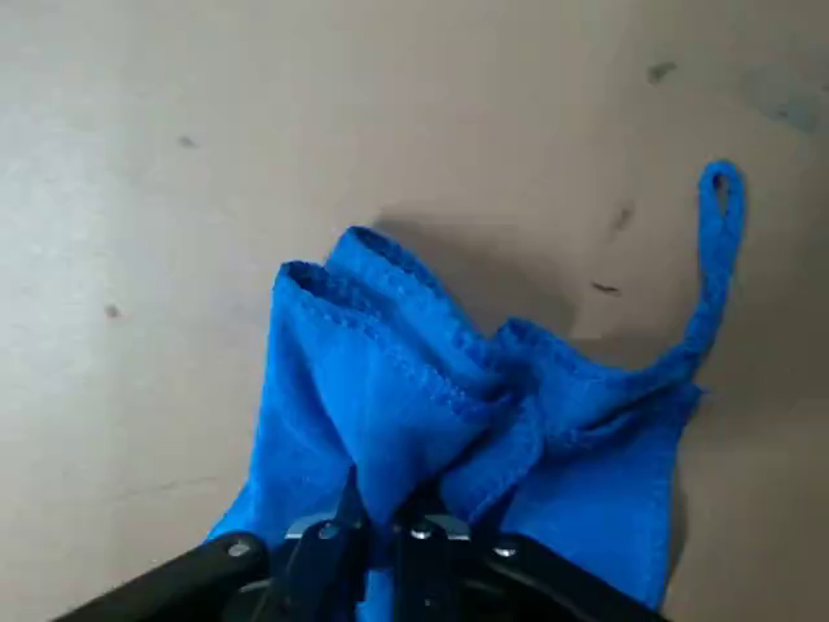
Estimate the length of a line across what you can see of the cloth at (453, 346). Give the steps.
Physical size ≈ 12.0 cm
Endpoints: (271, 317), (694, 385)
Apparent size = √((694 - 271)² + (385 - 317)²) = 428 px
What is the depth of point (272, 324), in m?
0.136
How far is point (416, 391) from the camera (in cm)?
12.5
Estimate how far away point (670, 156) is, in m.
0.128
